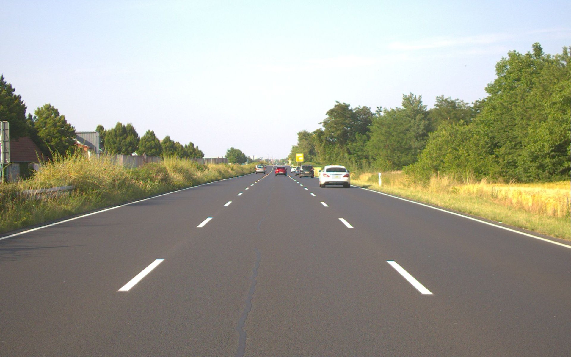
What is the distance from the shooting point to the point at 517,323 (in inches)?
385

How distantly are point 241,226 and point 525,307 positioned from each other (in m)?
13.3

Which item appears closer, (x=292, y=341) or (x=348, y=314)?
(x=292, y=341)

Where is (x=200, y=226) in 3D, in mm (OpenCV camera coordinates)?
(-1898, 1178, 23387)

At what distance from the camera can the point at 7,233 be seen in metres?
20.9

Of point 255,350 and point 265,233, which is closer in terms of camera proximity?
point 255,350

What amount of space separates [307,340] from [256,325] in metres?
0.84

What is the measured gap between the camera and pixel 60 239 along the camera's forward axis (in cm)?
1942

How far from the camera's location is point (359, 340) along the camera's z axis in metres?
8.60

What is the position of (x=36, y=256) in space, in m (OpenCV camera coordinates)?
(-3.93, 1.29, 16.19)

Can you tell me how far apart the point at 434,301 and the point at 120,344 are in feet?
13.2

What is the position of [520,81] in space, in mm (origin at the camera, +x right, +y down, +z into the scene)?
(18200, -7148, 78257)

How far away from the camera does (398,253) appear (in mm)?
16987

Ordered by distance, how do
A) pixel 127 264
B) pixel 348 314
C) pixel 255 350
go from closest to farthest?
pixel 255 350, pixel 348 314, pixel 127 264

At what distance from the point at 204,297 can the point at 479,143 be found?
209ft

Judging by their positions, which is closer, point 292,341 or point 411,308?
point 292,341

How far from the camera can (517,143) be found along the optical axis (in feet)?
244

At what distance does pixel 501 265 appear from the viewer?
15264 mm

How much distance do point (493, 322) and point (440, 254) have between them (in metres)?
7.45

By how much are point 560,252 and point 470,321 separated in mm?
8449

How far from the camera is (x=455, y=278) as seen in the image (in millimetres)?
13499

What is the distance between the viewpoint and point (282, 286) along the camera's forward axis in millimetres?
12153

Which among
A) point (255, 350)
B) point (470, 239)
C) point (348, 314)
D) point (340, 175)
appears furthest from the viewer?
point (340, 175)
